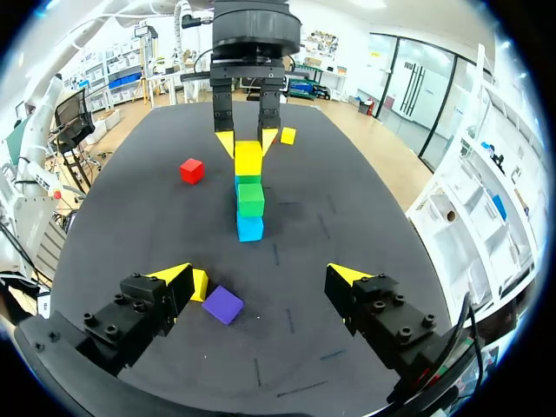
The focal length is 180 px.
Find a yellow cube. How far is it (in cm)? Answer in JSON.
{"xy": [248, 160], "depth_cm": 20.9}
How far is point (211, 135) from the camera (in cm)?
42.4
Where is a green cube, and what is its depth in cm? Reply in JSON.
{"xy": [249, 193], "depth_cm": 21.9}
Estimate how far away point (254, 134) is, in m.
0.446
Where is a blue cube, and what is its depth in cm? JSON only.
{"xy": [249, 226], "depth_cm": 22.2}
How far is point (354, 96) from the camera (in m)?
3.851
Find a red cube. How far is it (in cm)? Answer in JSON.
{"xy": [192, 169], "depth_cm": 28.3}
